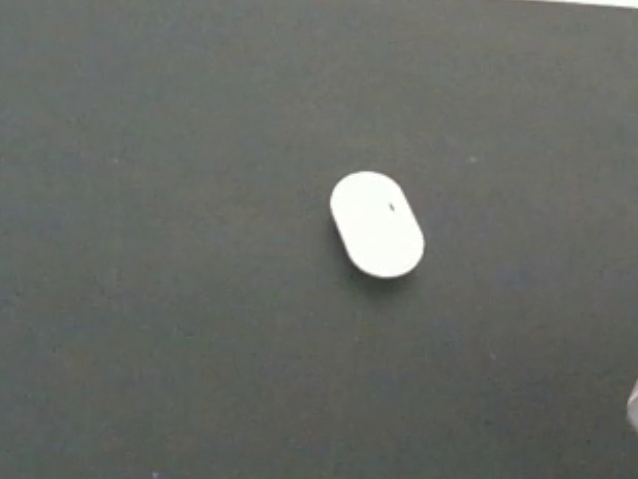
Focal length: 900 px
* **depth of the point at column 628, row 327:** 45.5 cm
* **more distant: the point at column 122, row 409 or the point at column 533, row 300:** the point at column 533, row 300
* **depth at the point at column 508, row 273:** 47.6 cm
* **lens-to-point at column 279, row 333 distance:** 43.6 cm
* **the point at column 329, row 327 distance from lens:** 44.0 cm
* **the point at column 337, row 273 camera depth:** 46.6 cm
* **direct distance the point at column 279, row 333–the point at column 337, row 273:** 4.9 cm
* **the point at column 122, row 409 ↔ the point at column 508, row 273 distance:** 20.6 cm
